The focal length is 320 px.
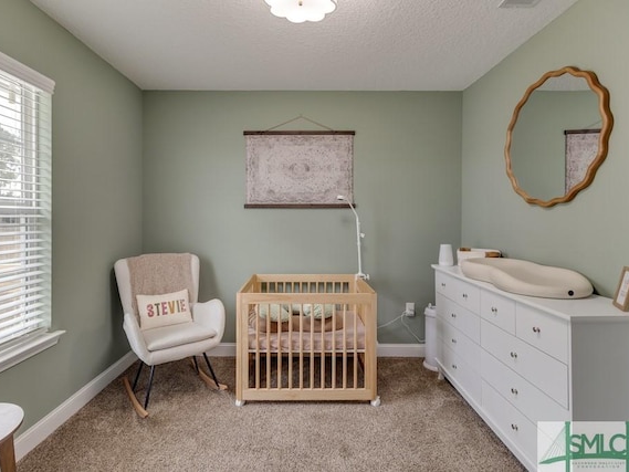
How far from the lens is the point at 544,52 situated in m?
2.02

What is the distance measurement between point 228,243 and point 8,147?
164 cm

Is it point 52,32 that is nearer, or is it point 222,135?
point 52,32

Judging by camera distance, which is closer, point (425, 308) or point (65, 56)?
point (65, 56)

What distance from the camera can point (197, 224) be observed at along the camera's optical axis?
2.93 metres

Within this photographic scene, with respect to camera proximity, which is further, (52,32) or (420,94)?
(420,94)

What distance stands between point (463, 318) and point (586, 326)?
2.79 feet

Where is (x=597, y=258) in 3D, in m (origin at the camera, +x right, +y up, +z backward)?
(1.43, -0.11, -1.68)

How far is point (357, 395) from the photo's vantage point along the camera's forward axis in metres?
2.18

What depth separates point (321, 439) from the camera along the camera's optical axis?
6.07 ft

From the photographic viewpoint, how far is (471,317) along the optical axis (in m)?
2.05

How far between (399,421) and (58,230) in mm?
2415

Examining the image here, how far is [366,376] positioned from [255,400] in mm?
777

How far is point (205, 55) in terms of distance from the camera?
2.28 meters

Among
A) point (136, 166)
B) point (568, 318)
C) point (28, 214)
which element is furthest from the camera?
point (136, 166)

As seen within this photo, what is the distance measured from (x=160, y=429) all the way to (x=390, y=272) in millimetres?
2136

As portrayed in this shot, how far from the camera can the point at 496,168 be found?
8.19 ft

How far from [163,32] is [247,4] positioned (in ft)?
2.08

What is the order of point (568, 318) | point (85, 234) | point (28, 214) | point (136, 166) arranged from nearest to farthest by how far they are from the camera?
1. point (568, 318)
2. point (28, 214)
3. point (85, 234)
4. point (136, 166)

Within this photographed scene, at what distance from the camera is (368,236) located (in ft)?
9.78

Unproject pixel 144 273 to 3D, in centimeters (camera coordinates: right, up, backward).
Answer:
(-137, -30, -253)

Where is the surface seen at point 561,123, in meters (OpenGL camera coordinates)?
(1.41, 0.64, -1.88)

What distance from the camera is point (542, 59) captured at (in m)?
2.04
